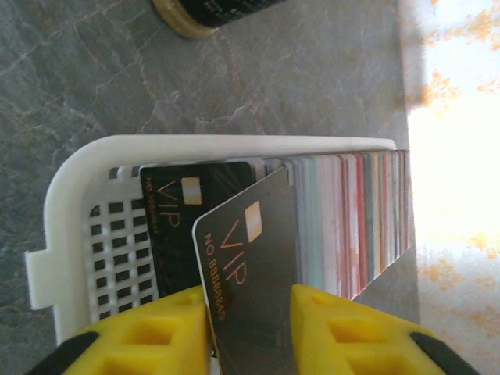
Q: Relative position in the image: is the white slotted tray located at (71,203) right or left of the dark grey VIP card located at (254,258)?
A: Left
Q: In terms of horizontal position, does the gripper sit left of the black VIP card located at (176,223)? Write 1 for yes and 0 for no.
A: 0
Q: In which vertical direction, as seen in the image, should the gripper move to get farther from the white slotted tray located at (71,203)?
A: Down
